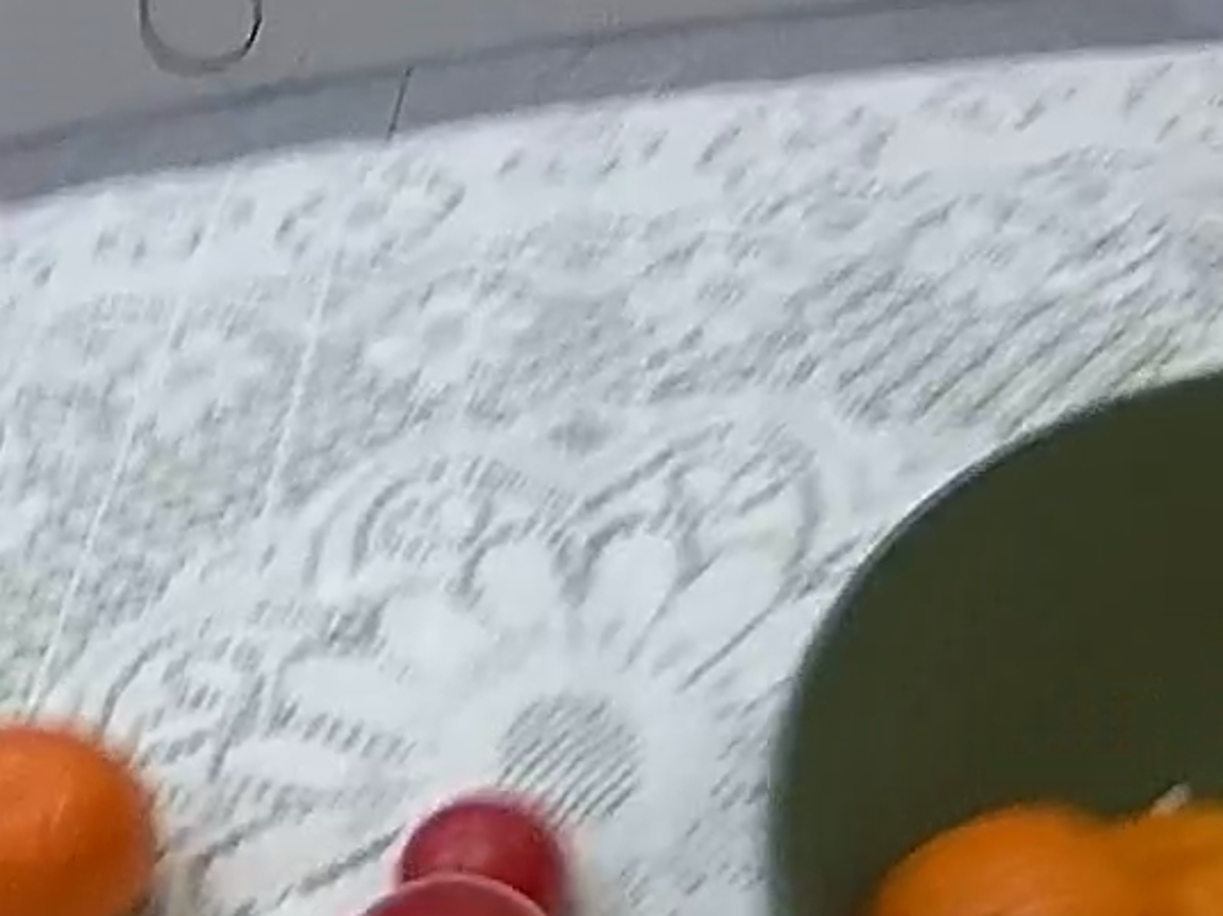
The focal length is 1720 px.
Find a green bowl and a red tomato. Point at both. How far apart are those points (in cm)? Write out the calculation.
Green bowl: pixel (1139, 589), depth ≈ 26.2 cm
Red tomato: pixel (481, 825), depth ≈ 29.6 cm
Difference across the image ≈ 11.4 cm
Depth difference = 29.6 - 26.2 = 3.4 cm
Straight-line distance = sqrt(difference across the image^2 + depth difference^2) = sqrt(11.4^2 + 3.4^2) = 11.9 cm
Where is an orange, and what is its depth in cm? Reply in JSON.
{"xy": [39, 846], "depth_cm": 30.4}
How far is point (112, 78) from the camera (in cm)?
176.2
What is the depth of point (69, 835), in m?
0.306
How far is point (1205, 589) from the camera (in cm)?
26.4
